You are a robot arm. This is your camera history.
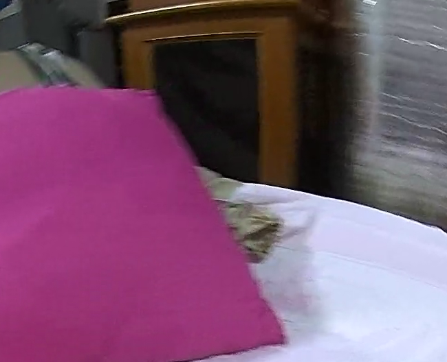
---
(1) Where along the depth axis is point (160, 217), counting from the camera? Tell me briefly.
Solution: In camera coordinates, point (160, 217) has a depth of 0.401 metres.
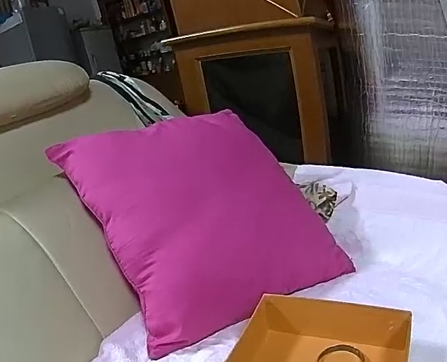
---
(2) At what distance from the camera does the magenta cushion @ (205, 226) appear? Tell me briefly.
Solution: Relative to the camera, the magenta cushion @ (205, 226) sits at a depth of 0.567 metres.
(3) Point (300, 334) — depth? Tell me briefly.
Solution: Relative to the camera, point (300, 334) sits at a depth of 0.516 metres.
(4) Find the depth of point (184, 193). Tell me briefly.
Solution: Point (184, 193) has a depth from the camera of 0.588 metres.
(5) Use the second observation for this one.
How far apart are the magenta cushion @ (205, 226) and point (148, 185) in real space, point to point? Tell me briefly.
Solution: The distance separating the magenta cushion @ (205, 226) and point (148, 185) is roughly 0.098 metres.
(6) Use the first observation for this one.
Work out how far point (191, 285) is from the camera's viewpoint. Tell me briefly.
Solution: The camera sees point (191, 285) at a depth of 0.385 metres.
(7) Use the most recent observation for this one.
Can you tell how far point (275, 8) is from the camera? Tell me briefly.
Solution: Seen from the camera, point (275, 8) lies at a depth of 1.028 metres.
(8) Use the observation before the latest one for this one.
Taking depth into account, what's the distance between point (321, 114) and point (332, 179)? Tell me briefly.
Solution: As the crow flies, point (321, 114) to point (332, 179) is 0.160 metres.
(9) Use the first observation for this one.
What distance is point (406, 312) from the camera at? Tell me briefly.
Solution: Along the camera's viewing axis, point (406, 312) is 0.469 metres out.
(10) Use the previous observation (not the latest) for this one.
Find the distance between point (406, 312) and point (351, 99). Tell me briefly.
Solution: Going straight from point (406, 312) to point (351, 99) covers 0.602 metres.
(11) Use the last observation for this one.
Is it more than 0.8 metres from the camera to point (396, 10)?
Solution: Yep.
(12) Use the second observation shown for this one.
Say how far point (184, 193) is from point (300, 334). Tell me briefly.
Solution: Going straight from point (184, 193) to point (300, 334) covers 0.246 metres.
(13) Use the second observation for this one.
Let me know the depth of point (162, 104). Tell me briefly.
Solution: The range from the camera to point (162, 104) is 1.076 metres.
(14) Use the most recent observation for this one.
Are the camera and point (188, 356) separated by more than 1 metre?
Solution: Nope.
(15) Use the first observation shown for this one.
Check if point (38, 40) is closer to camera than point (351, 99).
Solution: Nope.
